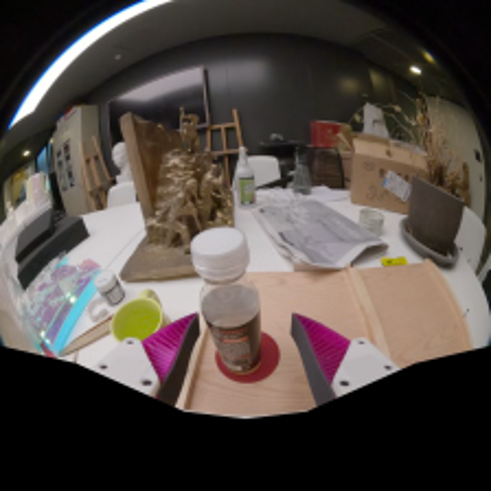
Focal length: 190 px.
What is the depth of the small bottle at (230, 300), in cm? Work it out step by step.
Physical size ~ 4.3 cm
Edges: (203, 306), (257, 295)
Size in pixels = sqrt((257 - 203)**2 + (306 - 295)**2) = 55 px
Depth = focal length * physical size / size in pixels = 190 * 4.3 / 55 = 14.9 cm
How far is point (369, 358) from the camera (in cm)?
7.1
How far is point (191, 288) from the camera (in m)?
0.369
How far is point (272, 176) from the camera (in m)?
1.525
